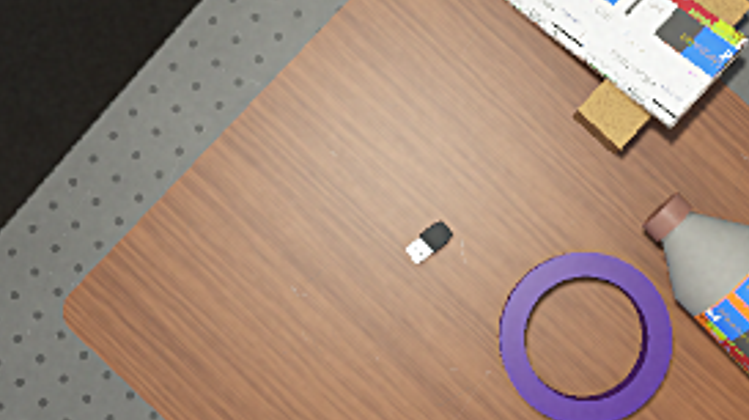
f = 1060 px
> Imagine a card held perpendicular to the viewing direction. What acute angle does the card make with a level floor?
about 6 deg
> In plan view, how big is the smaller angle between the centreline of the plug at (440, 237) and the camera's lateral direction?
about 39 deg
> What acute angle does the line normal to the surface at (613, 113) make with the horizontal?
about 89 deg
